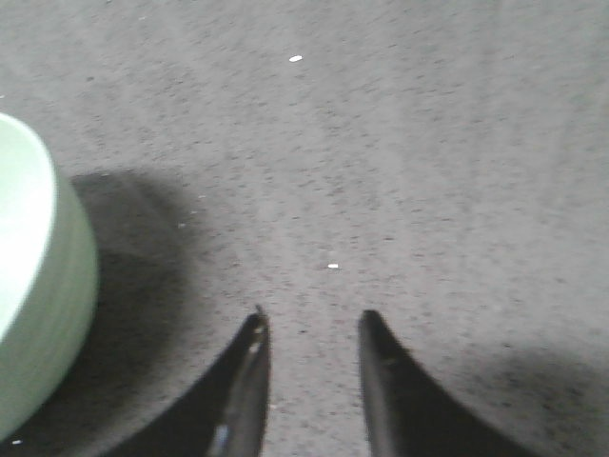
How far is the bowl at x=48, y=243 beyond where the jaws currently end, along the gripper axis? -> That'd be 3 inches.
Which way to the bowl at x=48, y=243 from the tool tip, left or right? -> Easy: left.
